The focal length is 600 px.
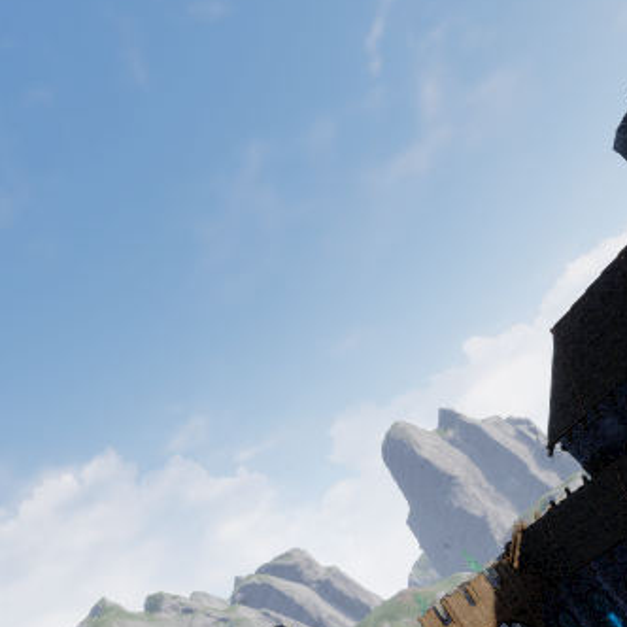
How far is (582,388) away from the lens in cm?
3296

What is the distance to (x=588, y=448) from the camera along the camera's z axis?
3292cm

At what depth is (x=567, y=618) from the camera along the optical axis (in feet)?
106

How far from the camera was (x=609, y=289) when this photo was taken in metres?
33.0

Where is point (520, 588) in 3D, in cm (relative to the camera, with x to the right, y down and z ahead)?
(1125, 1504, 3119)

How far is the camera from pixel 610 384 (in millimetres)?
30944

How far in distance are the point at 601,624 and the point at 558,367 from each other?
46.8 ft

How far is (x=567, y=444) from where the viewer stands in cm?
3397

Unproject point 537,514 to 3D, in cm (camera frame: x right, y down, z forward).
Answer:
(1356, 1232, 3510)

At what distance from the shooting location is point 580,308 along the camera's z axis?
3491 cm

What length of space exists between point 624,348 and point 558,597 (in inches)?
574

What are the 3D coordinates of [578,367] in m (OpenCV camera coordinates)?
(15.13, 3.26, 33.72)

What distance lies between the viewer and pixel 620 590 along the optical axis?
29.3 metres

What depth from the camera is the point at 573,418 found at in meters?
33.0
